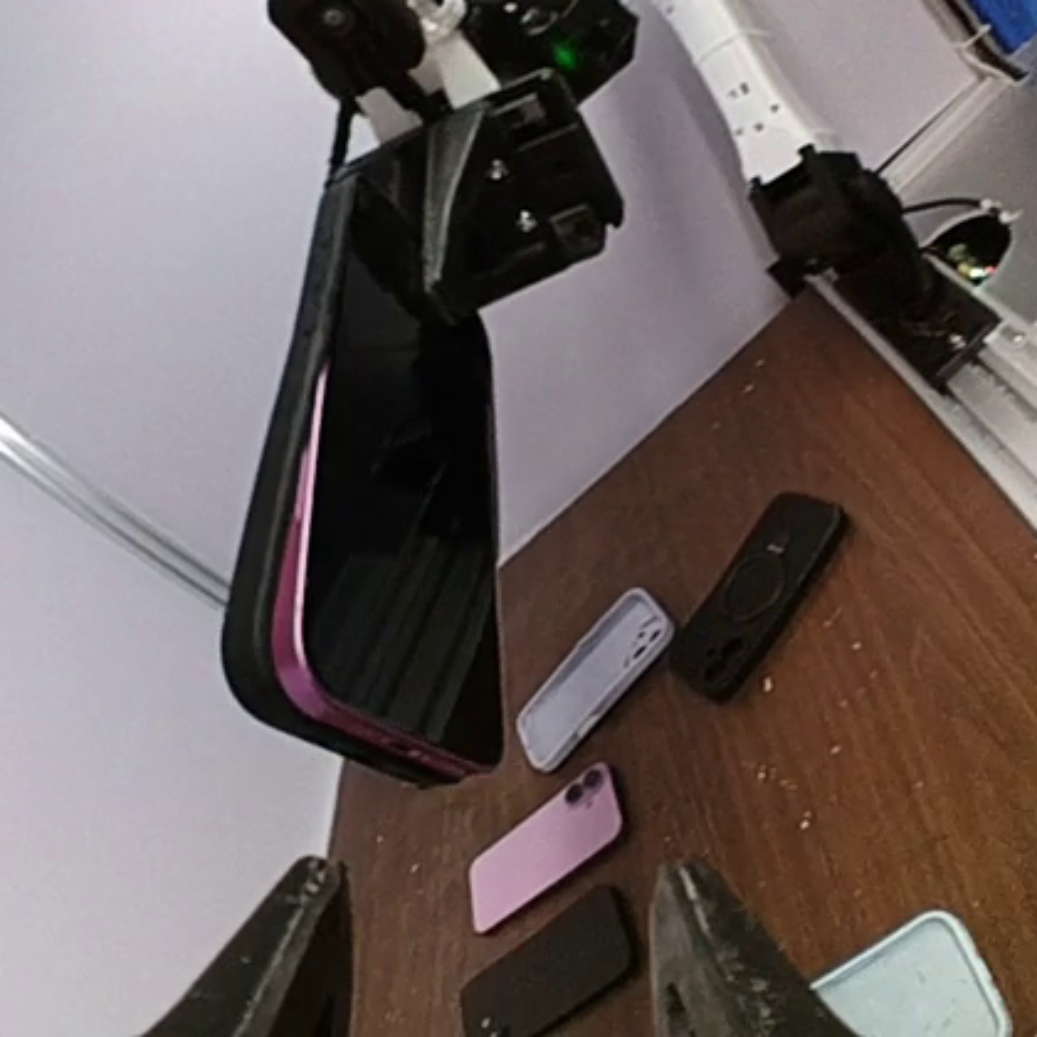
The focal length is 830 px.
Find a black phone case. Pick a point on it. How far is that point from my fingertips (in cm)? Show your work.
Where the fingertips would meet: pixel (502, 900), depth: about 9.3 cm
Black phone case: pixel (798, 532), depth: about 52.5 cm
Forward = object depth - fingertip depth = 52.5 - 9.3 = 43.2 cm
Right of the fingertips: about 20.0 cm
Down from the fingertips: about -1.2 cm
Straight-line distance = sqrt(forward^2 + right^2 + down^2) = sqrt(43.2^2 + 20.0^2 + (-1.2)^2) = 47.6 cm
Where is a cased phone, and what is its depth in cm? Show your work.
Location: (628, 640)
Opposite edges: (527, 750), (658, 605)
Span in the image = sqrt((658 - 527)^2 + (750 - 605)^2) = 195 px
Actual span: about 15.3 cm
Distance from the camera = focal length * actual span / span in the image = 830 * 15.3 / 195 = 65.1 cm
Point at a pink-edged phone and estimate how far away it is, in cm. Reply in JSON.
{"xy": [578, 820], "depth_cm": 52.8}
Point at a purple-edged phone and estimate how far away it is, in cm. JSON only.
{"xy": [386, 611], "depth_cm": 16.4}
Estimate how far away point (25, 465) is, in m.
0.898
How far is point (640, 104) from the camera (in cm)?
66.2
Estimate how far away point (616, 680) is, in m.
0.592
